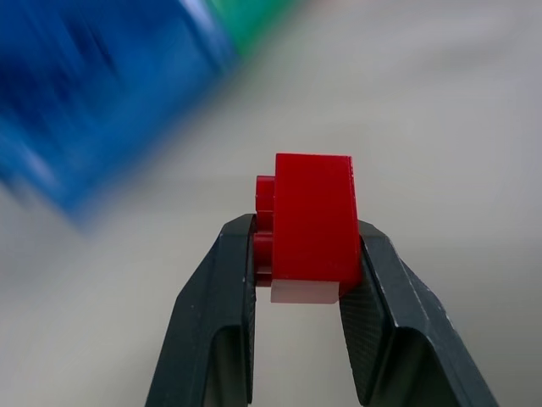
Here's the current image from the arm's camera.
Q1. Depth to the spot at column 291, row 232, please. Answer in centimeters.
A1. It's roughly 7.4 centimeters from the lens.

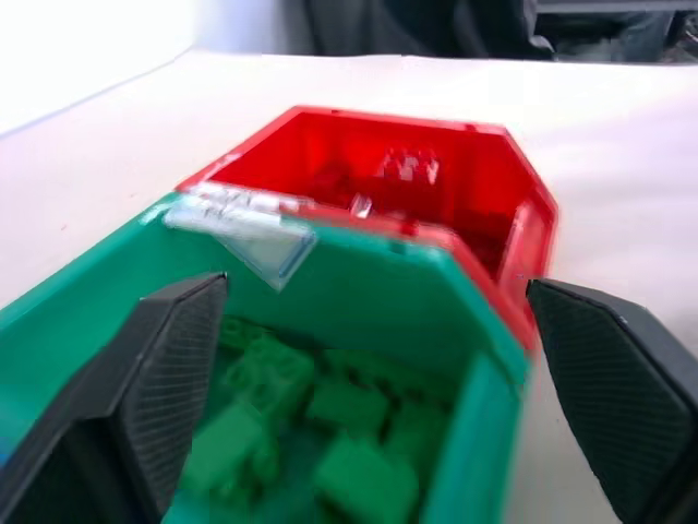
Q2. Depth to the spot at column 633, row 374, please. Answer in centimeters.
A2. It's roughly 6.6 centimeters from the lens.

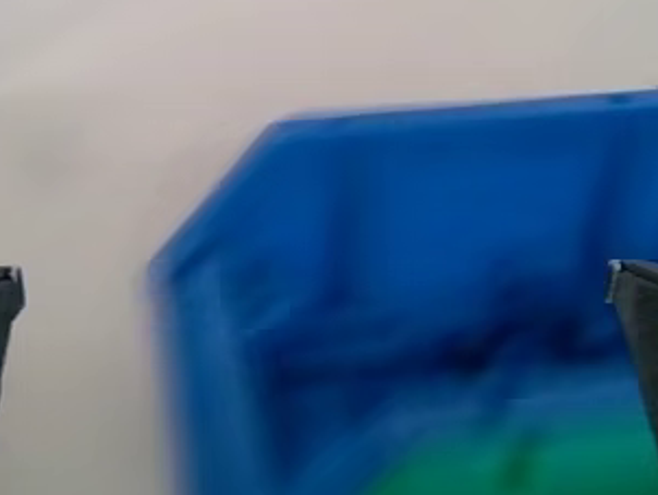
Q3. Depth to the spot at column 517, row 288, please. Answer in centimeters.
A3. It's roughly 28.3 centimeters from the lens.

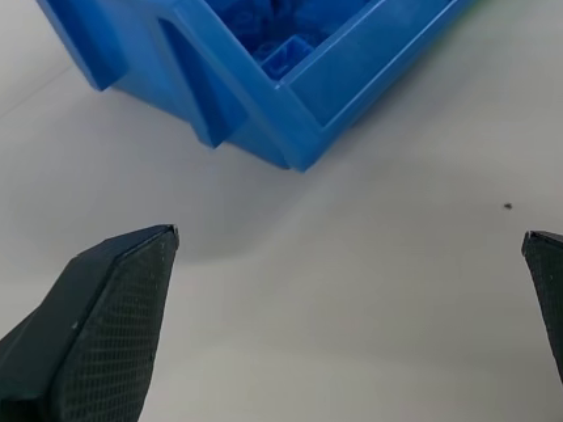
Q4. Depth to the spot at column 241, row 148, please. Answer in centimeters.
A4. It's roughly 22.7 centimeters from the lens.

